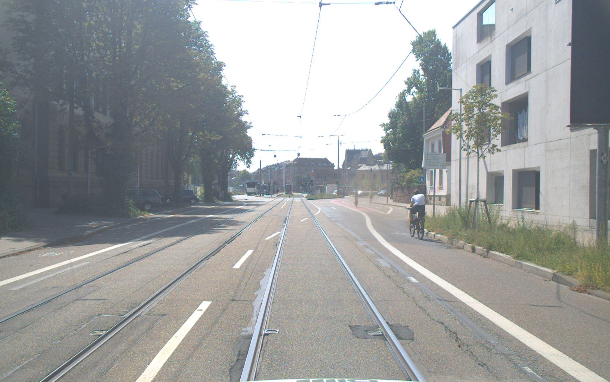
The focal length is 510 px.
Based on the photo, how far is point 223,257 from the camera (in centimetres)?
1166

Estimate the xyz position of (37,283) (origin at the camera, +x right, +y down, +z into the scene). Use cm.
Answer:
(-461, 153, 869)

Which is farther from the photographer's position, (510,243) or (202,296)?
(510,243)

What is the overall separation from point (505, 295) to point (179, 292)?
5015 millimetres

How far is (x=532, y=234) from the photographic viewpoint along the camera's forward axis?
1323cm

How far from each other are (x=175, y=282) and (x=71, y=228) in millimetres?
13699

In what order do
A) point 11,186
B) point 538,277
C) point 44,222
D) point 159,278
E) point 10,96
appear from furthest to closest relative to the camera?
point 44,222, point 11,186, point 10,96, point 538,277, point 159,278

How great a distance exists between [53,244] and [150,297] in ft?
32.7

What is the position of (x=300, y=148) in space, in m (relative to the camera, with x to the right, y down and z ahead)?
(-1.23, -4.60, 63.26)

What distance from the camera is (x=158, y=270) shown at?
31.9 feet

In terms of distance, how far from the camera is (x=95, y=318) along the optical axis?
6221 millimetres

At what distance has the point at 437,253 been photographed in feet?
44.1

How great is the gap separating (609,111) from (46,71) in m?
28.0

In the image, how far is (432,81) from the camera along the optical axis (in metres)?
75.0

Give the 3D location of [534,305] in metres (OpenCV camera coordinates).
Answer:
(3.24, 1.61, 7.39)

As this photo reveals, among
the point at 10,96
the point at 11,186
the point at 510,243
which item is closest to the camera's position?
the point at 510,243

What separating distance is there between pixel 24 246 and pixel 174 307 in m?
10.2

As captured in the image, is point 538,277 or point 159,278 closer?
point 159,278

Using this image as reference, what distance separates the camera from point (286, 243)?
15047mm

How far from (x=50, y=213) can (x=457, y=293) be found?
25.6 meters

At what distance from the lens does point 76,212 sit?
1103 inches

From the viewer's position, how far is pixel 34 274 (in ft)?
31.7

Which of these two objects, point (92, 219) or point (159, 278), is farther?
point (92, 219)
